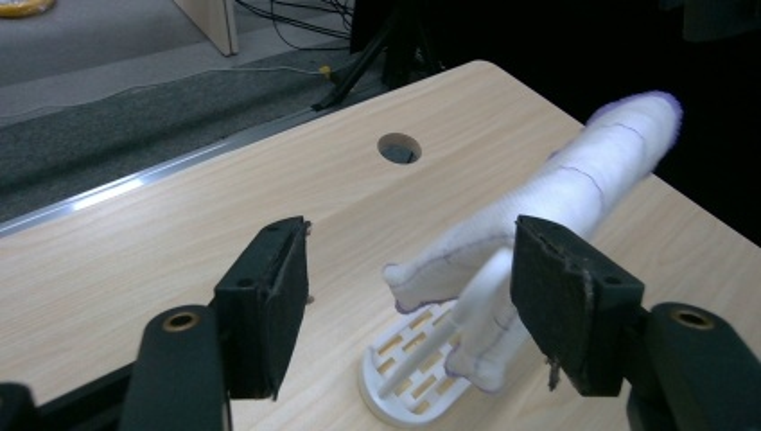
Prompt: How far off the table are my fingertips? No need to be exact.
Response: Around 0.20 meters

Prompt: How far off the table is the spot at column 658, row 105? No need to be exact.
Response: Around 0.20 meters

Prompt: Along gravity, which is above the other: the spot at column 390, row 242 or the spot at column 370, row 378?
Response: The spot at column 370, row 378

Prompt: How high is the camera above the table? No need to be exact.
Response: Around 0.29 meters

